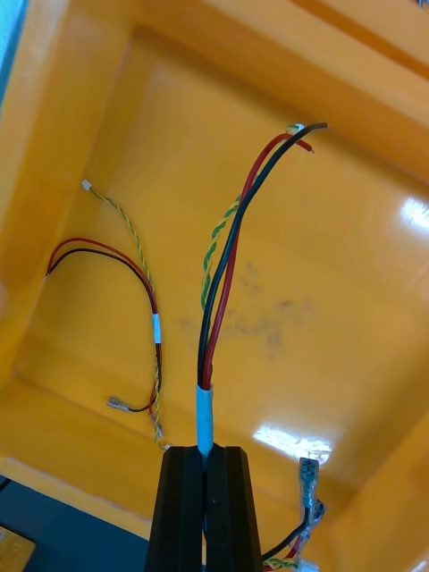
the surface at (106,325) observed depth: 26.1 centimetres
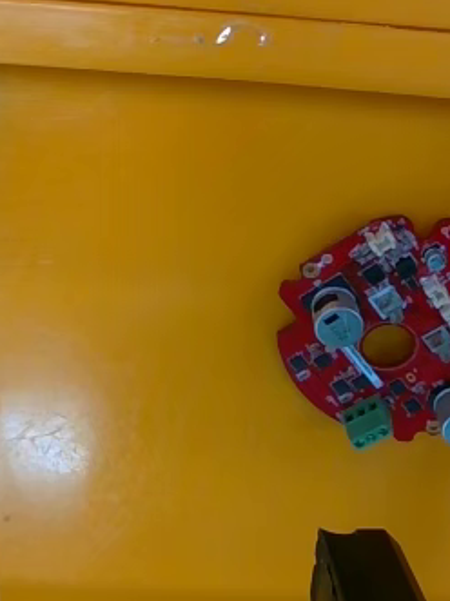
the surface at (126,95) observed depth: 22.4 centimetres
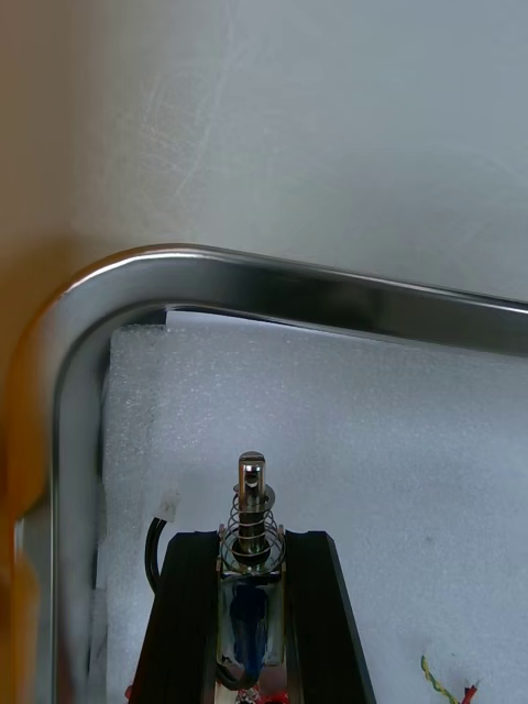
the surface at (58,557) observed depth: 11.3 centimetres
